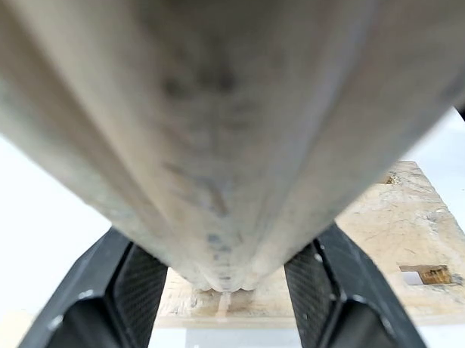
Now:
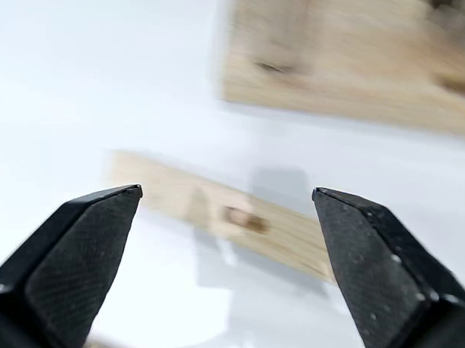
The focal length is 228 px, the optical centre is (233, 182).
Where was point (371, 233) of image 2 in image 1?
on the gripper
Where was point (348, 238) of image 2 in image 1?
on the gripper
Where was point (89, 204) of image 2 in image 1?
on the gripper
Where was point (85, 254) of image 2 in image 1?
on the gripper
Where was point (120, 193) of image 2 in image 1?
on the gripper
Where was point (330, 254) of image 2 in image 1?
on the gripper
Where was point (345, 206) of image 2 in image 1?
on the gripper
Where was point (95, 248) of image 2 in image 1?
on the gripper
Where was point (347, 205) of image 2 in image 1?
on the gripper
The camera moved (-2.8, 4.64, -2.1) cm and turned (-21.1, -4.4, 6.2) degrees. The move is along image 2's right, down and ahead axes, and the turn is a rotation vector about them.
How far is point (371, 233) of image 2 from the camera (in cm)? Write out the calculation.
In image 1: it moves with the camera, so can't triangulate
Estimated depth: about 6.1 cm
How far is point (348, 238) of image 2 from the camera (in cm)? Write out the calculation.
In image 1: it moves with the camera, so can't triangulate
Estimated depth: about 7.2 cm
